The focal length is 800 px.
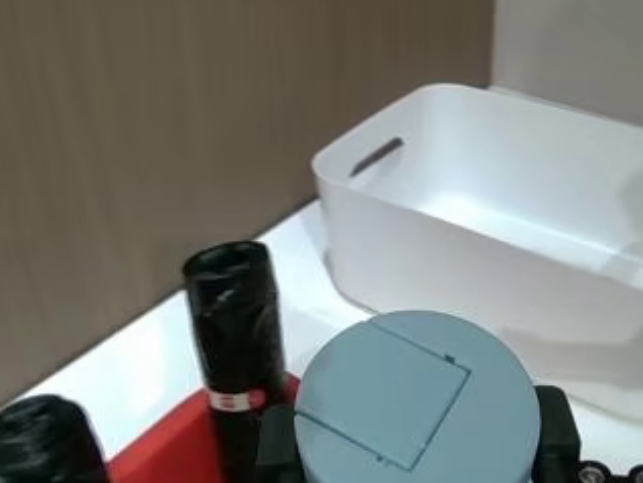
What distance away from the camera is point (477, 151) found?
28.06 inches

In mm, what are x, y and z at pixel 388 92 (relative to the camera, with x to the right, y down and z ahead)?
(69, -154, 812)

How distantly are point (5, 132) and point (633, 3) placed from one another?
63.3cm

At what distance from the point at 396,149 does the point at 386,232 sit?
0.146 m

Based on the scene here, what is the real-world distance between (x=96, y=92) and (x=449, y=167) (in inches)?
13.06

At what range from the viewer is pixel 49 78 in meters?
0.512

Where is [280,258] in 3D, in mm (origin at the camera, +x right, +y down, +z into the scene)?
(-34, 14, 699)

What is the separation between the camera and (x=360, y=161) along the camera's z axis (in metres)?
0.644

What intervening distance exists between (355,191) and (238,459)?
0.654 feet

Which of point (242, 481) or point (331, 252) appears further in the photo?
point (331, 252)

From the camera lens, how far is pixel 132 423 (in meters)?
0.559

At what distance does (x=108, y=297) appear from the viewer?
621mm

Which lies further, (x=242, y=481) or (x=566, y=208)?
(x=566, y=208)

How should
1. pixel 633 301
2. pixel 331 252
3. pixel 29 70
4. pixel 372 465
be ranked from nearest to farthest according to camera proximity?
pixel 372 465 < pixel 633 301 < pixel 29 70 < pixel 331 252

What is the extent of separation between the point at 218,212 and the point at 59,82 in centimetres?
19.4

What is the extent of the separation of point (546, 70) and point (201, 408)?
2.072 feet

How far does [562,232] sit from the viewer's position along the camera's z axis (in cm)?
69.4

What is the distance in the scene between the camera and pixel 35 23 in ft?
1.611

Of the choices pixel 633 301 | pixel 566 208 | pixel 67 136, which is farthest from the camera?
pixel 566 208

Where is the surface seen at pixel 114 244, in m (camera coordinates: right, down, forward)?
(-0.151, 0.001, 0.605)

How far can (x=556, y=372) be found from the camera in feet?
1.741

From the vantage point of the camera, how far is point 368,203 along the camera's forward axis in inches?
22.02
